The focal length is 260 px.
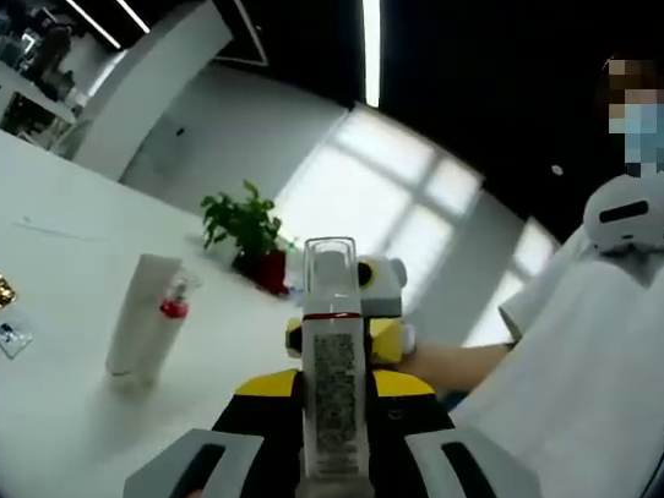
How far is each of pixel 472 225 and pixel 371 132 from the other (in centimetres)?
148.5

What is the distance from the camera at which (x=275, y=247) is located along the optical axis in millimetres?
1182

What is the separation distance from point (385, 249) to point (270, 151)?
5.355 feet

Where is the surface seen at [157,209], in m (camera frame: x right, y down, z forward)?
(-0.836, -0.192, 1.036)

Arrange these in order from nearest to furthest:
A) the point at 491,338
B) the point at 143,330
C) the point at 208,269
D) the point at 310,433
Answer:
the point at 310,433, the point at 143,330, the point at 208,269, the point at 491,338

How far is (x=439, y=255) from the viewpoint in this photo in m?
2.46

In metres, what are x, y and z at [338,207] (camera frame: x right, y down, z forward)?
(0.068, -0.417, 2.584)

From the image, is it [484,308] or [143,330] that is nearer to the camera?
[143,330]

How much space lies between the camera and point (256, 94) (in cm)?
280.8

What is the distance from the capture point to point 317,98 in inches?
108.47

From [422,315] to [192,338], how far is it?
230.4cm

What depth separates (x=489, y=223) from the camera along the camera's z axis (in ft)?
7.99

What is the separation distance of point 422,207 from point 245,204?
1.99 metres

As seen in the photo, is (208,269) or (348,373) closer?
(348,373)

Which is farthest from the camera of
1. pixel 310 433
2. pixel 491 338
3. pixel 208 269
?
pixel 491 338

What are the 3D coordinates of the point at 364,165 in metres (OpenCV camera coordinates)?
(0.343, -0.875, 2.625)

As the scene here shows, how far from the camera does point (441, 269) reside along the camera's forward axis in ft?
7.94

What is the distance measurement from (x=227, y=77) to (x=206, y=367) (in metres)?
3.86

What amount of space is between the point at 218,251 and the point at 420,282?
197.2cm

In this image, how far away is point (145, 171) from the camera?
2742 mm

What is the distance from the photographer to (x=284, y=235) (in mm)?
2579

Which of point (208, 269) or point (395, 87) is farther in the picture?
point (395, 87)

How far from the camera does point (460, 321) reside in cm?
232.6
